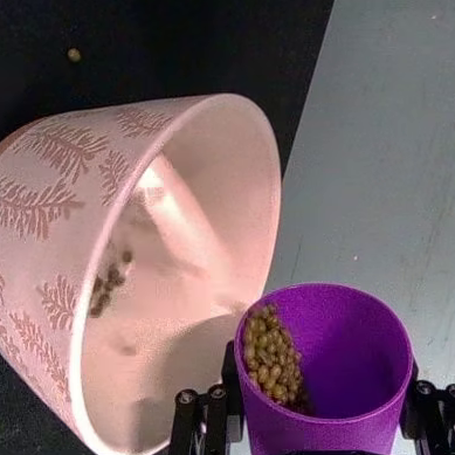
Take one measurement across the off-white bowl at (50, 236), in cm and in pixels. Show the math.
Physical size: about 12.4 cm
Edges: (9, 365), (265, 116)
Apparent size = sqrt((265 - 9)^2 + (365 - 116)^2) = 357 px
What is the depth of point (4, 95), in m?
0.166
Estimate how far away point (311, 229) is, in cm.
74.0
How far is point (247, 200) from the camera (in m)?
0.226
